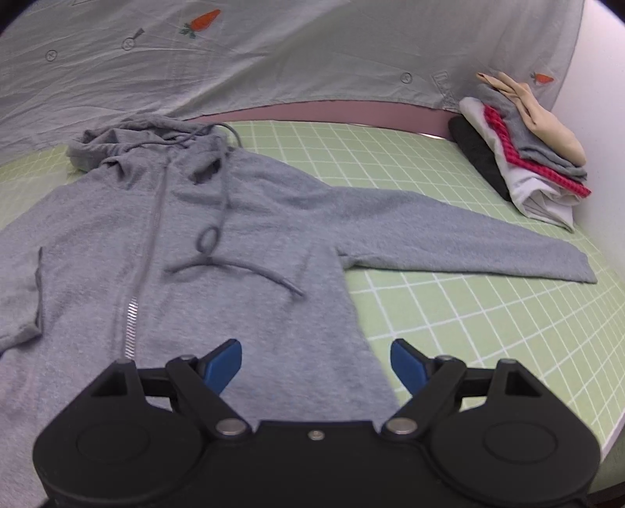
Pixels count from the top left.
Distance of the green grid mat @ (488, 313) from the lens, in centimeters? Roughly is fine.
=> Approx. 27 cm
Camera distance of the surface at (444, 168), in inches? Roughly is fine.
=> Approx. 19 in
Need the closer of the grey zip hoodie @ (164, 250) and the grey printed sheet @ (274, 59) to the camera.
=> The grey zip hoodie
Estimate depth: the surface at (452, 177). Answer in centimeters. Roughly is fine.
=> Approx. 47 cm
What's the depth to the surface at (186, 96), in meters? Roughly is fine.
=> Approx. 0.42 m
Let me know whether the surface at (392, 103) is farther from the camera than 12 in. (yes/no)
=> Yes
